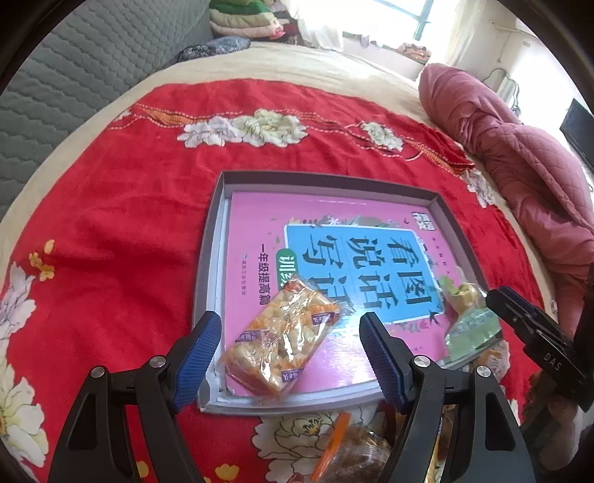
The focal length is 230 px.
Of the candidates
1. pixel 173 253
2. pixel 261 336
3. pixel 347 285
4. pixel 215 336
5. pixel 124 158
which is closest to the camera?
pixel 215 336

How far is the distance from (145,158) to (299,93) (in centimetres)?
37.0

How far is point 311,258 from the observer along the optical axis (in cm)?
21.8

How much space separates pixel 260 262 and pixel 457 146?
52.6 cm

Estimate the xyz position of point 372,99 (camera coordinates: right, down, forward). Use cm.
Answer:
(24.4, -47.2, 55.1)

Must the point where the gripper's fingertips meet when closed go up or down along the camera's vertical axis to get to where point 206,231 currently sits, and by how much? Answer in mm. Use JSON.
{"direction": "up", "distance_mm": 54}

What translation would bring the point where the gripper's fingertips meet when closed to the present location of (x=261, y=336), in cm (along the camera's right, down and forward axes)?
(-2.0, 1.8, 1.1)

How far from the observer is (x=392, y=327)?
18.8 cm

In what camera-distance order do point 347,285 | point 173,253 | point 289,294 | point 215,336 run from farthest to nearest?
point 347,285 > point 173,253 > point 289,294 > point 215,336

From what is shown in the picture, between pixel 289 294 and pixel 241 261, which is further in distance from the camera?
pixel 241 261

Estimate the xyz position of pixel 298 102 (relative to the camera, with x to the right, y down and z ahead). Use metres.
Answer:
(0.013, -0.317, 0.402)

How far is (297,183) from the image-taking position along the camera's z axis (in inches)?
10.00

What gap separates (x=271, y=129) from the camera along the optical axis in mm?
333

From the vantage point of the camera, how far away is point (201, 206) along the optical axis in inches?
8.97

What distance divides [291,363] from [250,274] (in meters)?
0.09

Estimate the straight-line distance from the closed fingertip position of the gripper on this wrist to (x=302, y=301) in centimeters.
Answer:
3.0

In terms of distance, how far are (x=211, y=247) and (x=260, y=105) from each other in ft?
1.09

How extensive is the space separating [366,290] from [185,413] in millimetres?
185

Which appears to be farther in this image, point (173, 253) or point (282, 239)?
point (282, 239)

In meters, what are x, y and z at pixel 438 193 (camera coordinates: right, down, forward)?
(0.214, -0.089, 0.278)

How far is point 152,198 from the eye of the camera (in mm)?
210

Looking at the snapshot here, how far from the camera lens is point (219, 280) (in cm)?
18.8

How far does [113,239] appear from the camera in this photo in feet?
0.56

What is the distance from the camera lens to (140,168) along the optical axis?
0.25 metres

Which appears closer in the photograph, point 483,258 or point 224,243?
point 224,243

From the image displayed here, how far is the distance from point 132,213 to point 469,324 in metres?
0.37

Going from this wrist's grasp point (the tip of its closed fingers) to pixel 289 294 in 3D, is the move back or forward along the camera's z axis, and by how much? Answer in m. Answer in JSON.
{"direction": "forward", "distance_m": 0.031}
